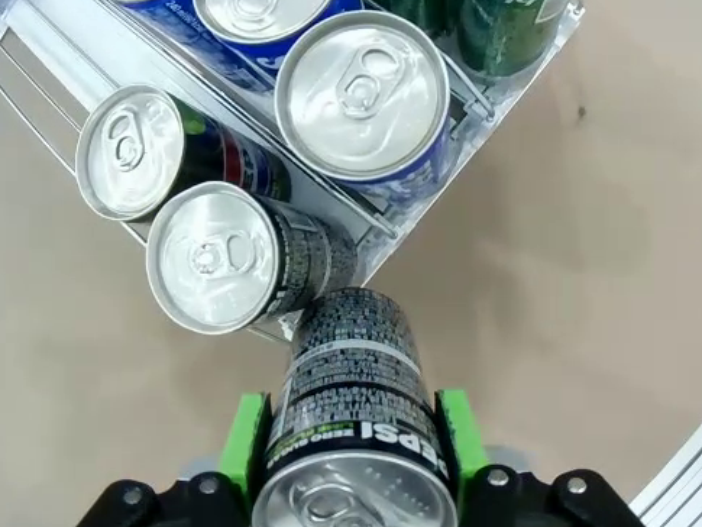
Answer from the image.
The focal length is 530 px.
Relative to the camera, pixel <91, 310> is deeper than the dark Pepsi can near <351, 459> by 22 centimetres.
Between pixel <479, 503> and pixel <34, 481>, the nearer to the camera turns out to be pixel <479, 503>.
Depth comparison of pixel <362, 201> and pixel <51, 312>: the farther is pixel <51, 312>.
